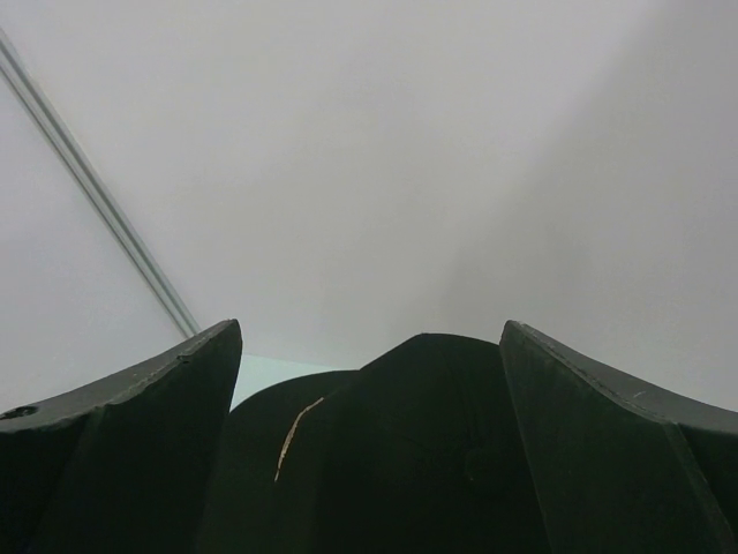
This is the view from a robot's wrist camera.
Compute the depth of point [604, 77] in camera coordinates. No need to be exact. Approx. 42 centimeters
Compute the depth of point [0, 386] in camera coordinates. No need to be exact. Approx. 74 centimeters
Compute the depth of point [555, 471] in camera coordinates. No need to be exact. Approx. 11 centimeters
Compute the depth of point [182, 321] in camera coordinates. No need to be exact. Approx. 102 centimeters
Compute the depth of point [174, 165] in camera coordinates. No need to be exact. Approx. 73 centimeters
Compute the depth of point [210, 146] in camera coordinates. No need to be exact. Approx. 67 centimeters
